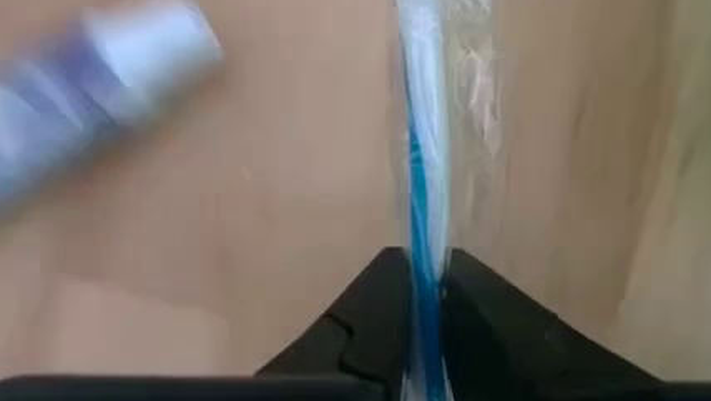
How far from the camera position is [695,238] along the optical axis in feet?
0.423

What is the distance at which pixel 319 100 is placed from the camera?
137 millimetres

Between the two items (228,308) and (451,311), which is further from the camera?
(228,308)

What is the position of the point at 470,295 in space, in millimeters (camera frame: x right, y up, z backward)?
(18, -14, -82)

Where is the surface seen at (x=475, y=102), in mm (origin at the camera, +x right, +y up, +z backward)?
(30, 25, -134)

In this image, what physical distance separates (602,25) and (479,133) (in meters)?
0.043

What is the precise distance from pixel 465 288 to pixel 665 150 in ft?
0.262

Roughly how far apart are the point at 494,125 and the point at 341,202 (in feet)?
0.140

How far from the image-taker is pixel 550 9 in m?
0.134

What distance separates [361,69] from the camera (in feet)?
0.448

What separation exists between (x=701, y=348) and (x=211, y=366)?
0.119 metres

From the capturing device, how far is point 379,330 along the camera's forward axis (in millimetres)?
71

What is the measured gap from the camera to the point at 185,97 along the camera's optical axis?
0.139 m

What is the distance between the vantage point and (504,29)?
5.31 inches

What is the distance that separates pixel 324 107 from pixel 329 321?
74 mm

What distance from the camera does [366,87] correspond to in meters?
0.136

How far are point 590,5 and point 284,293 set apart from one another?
106 millimetres

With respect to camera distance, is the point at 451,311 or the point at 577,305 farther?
the point at 577,305

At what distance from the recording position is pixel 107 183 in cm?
13.8

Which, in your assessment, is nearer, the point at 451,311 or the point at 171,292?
the point at 451,311

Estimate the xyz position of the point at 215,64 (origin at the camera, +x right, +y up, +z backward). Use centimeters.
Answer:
(-3.6, 3.5, -13.9)
